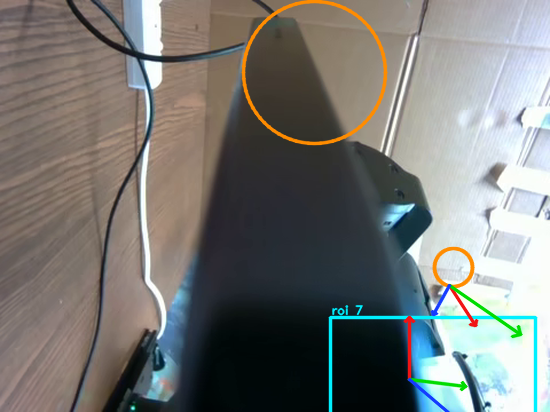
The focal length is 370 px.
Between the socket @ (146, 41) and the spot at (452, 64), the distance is 65.8 cm.
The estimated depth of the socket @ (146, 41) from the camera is 41.3 cm.
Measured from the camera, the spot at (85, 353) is 40.9 cm away.
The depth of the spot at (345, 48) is 80.4 cm.
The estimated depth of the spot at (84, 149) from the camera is 35.4 cm.
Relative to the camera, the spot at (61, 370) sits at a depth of 36.3 cm.
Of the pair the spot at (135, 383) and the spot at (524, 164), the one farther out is the spot at (524, 164).
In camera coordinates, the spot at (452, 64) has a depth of 80.5 cm.
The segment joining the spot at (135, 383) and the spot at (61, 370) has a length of 19.3 cm.
